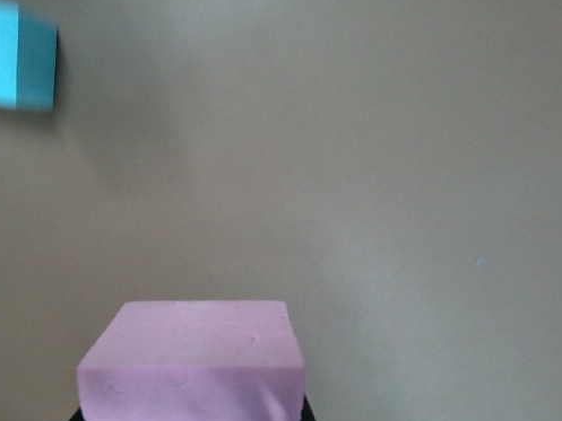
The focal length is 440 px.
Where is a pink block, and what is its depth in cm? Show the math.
Pixel: (192, 385)
Endpoints: (83, 409), (300, 409)
Size in pixels = 300 - 83 = 217 px
Real size ≈ 6.3 cm
Distance = focal length × real size / size in pixels = 440 × 6.3 / 217 = 12.8 cm
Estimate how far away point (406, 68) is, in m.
0.325
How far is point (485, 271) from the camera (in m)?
0.368
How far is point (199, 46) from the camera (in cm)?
32.9
